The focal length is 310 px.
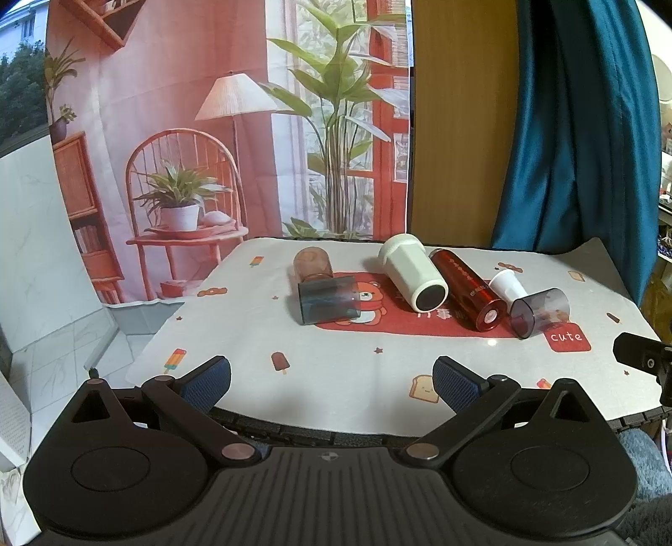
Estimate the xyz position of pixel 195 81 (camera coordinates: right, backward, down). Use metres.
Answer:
(-0.380, -0.687, -0.572)

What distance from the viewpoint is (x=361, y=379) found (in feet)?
1.311

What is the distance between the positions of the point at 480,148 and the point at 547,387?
577 millimetres

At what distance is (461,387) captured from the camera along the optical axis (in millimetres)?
108

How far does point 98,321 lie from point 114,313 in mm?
315

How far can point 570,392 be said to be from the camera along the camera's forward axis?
0.236ft

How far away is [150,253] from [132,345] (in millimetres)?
475

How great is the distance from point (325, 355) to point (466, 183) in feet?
1.945

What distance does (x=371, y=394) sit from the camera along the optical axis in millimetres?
377

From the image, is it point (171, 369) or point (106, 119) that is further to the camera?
point (106, 119)

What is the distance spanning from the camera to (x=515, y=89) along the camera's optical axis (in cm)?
51.5

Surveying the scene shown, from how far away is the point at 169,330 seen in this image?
0.485 meters

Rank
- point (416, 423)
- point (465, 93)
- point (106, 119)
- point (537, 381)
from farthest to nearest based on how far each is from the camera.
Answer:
point (106, 119), point (465, 93), point (537, 381), point (416, 423)

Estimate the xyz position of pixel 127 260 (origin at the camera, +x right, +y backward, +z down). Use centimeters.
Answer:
(-75.1, -98.4, -9.0)

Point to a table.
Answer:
(336, 378)

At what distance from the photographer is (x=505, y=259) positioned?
662 millimetres

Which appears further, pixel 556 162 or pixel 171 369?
pixel 556 162

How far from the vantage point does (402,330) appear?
1.570ft
